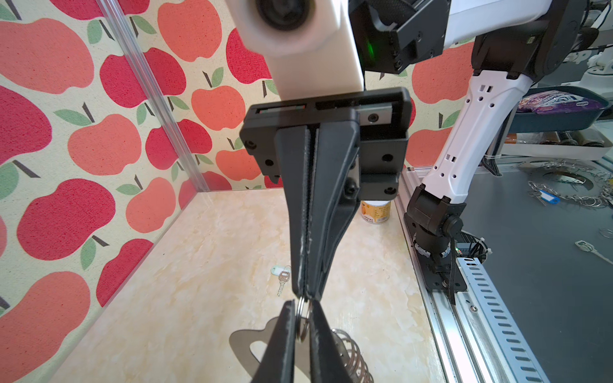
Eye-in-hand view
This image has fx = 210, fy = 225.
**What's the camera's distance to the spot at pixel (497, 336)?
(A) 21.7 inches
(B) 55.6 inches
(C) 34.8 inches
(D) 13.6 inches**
(D) 13.6 inches

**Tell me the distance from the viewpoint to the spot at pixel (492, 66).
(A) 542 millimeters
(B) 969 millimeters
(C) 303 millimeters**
(C) 303 millimeters

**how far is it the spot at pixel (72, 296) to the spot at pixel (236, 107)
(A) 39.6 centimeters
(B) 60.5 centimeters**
(B) 60.5 centimeters

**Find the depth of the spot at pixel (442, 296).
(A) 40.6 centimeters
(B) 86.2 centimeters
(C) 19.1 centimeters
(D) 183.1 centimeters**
(A) 40.6 centimeters

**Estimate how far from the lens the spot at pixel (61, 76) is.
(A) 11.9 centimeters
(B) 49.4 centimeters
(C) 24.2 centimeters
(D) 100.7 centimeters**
(B) 49.4 centimeters

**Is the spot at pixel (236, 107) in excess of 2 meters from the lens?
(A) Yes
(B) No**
(B) No

